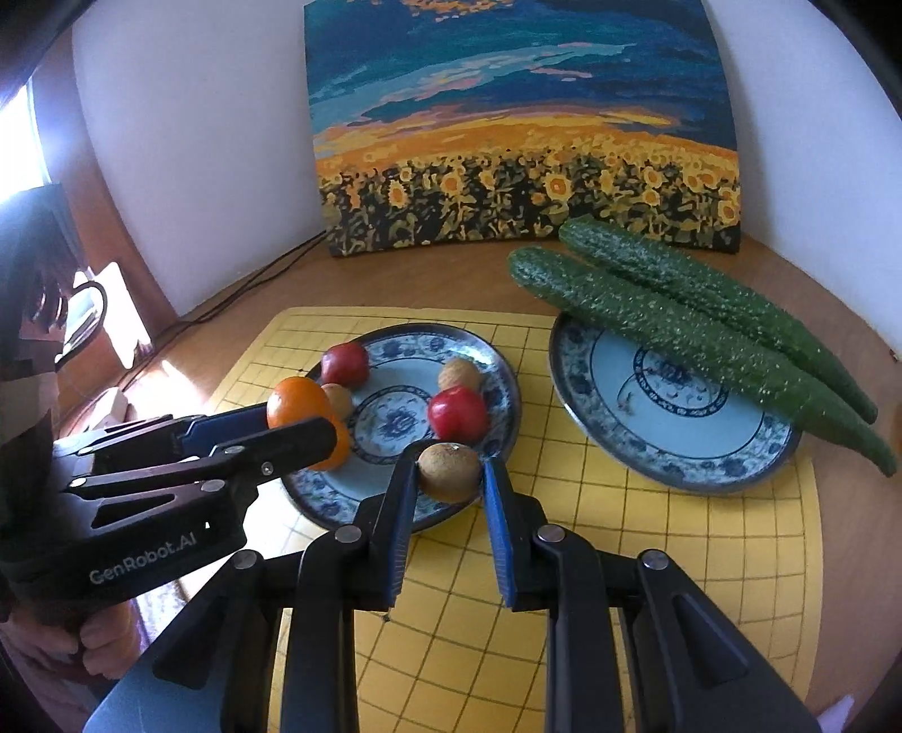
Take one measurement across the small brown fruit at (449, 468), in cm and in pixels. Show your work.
Real size ≈ 2.1 cm
Edge pixels: (449, 443), (449, 503)
Apparent size = 503 - 443 = 60 px
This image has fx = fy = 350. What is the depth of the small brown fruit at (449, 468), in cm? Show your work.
Distance = focal length × real size / apparent size = 350 × 2.1 / 60 = 12.2 cm
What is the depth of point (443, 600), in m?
0.132
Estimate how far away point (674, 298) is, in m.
0.184
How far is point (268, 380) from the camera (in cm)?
25.8
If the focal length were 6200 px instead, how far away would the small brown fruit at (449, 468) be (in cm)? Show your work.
Distance = focal length × real size / apparent size = 6200 × 2.1 / 60 = 217.0 cm
